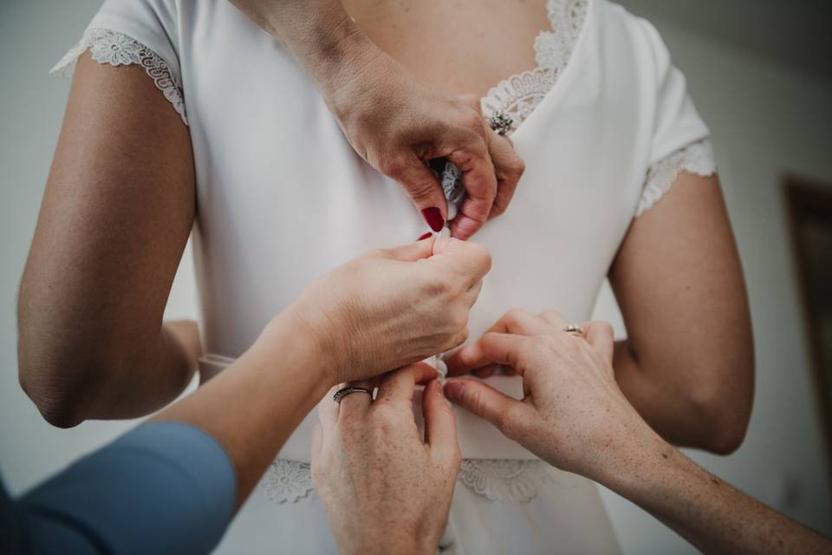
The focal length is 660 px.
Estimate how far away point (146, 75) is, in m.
0.38
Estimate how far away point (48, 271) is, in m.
0.37
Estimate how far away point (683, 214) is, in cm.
52.3
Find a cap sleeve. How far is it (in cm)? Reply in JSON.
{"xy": [672, 127], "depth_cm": 53.8}
